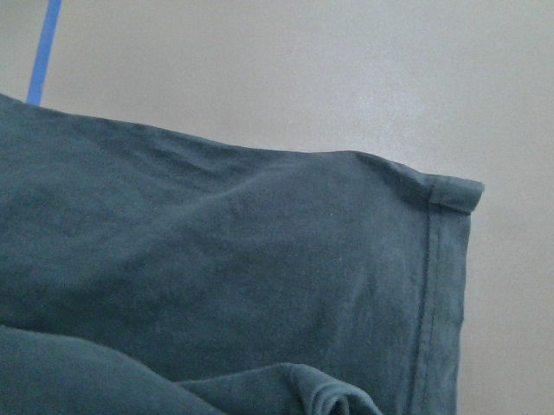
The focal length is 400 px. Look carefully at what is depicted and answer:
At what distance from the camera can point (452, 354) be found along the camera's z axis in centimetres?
20.2

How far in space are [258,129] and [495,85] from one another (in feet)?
0.502

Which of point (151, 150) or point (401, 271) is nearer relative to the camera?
point (401, 271)

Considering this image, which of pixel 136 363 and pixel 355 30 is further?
pixel 355 30

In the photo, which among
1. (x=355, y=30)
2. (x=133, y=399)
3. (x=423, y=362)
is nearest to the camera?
(x=133, y=399)

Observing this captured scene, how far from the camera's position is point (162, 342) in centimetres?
21.1

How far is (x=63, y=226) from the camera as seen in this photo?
0.233 m

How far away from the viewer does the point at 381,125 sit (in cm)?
24.8

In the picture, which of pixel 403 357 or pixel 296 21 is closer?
pixel 403 357

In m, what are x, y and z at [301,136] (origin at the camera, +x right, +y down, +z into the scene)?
(0.015, -0.044, 0.248)

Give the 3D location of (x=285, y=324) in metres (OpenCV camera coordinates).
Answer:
(0.004, 0.063, 0.214)

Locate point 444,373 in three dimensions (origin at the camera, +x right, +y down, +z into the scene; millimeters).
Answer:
(83, 84, 200)

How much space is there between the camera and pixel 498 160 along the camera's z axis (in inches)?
9.30

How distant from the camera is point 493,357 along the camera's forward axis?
201mm

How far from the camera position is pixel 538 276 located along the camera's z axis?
0.698ft

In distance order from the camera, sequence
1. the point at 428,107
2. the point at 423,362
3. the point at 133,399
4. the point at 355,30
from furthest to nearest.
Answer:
the point at 355,30
the point at 428,107
the point at 423,362
the point at 133,399

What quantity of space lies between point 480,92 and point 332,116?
0.095 metres

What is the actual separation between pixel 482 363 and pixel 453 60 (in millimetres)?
185

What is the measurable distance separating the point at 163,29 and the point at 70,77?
2.80 inches

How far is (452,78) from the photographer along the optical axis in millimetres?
257

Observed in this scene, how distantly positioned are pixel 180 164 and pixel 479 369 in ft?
0.660

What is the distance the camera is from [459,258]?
0.218m
